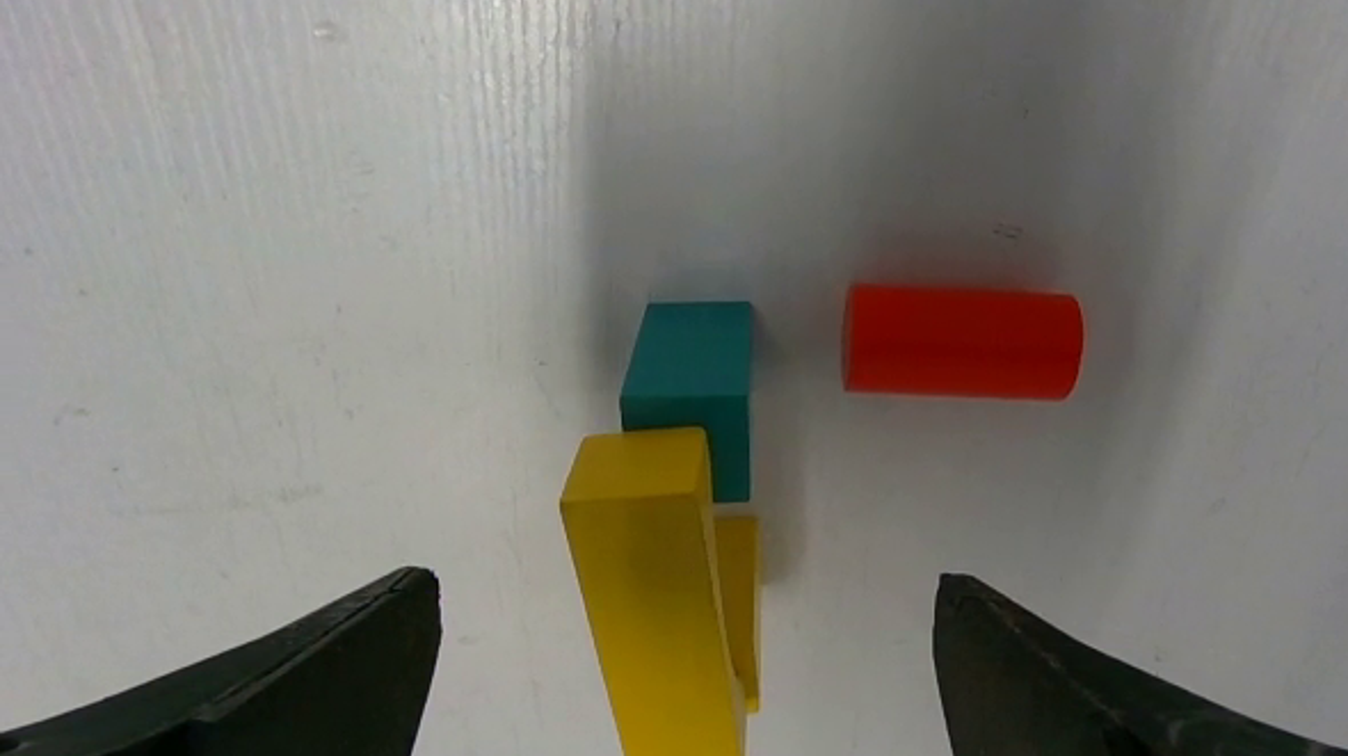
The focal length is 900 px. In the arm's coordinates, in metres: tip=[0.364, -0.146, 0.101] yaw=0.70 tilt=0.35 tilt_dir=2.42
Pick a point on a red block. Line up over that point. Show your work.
Red block: pixel (926, 341)
Where the gripper would land: (688, 546)
Gap right in the image ≈ 0.048 m
Gap up in the image ≈ 0.018 m
Image right, in the arm's axes = (cos(yaw), sin(yaw)) = (cos(0.70), sin(0.70)) = (0.765, 0.644)
Image up, in the arm's axes = (-sin(yaw), cos(yaw)) = (-0.644, 0.765)
Move = gap right * image right + gap up * image up = 0.048 * (0.765, 0.644) + 0.018 * (-0.644, 0.765) = (0.025, 0.045) m
New position = tip + move = (0.364, -0.146) + (0.025, 0.045) = (0.389, -0.101) m
Distance to move = sqrt(0.025^2 + 0.045^2) = 0.051 m
Lined up before moving (within 0.02 m)? 0.051 >= 0.02, so no
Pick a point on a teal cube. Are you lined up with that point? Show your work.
Teal cube: pixel (688, 380)
Where the gripper would land: (688, 546)
Gap right in the image ≈ -0.002 m
Gap up in the image ≈ 0.018 m
Image right, in the arm's axes = (cos(yaw), sin(yaw)) = (cos(0.70), sin(0.70)) = (0.765, 0.644)
Image up, in the arm's axes = (-sin(yaw), cos(yaw)) = (-0.644, 0.765)
Move = gap right * image right + gap up * image up = -0.002 * (0.765, 0.644) + 0.018 * (-0.644, 0.765) = (-0.013, 0.012) m
New position = tip + move = (0.364, -0.146) + (-0.013, 0.012) = (0.351, -0.134) m
Distance to move = sqrt((-0.013)^2 + 0.012^2) = 0.018 m
Lined up (within 0.02 m)? 0.018 < 0.02, so yes
